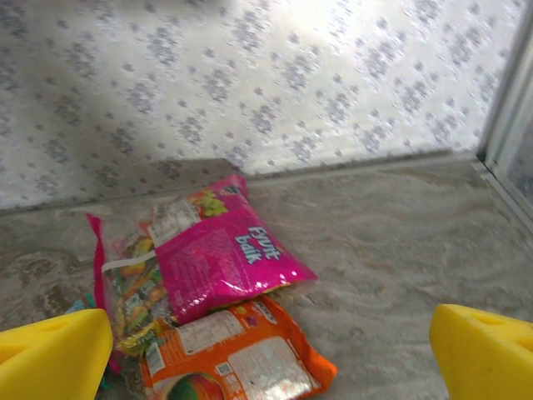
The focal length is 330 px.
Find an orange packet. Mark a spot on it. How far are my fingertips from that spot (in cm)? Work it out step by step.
Where the fingertips would meet: at (271, 323), depth ~ 9.3 cm
Orange packet: at (246, 352), depth ~ 30.3 cm
Ahead = object depth - fingertip depth = 30.3 - 9.3 = 21.0 cm
Right of the fingertips ~ -2.0 cm
Down from the fingertips ~ 10.7 cm
Straight-line distance = sqrt(ahead**2 + right**2 + down**2) = sqrt(21.0**2 + (-2.0)**2 + 10.7**2) = 23.7 cm
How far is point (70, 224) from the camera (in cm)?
54.5
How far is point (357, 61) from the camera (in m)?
0.452
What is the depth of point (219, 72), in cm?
45.7
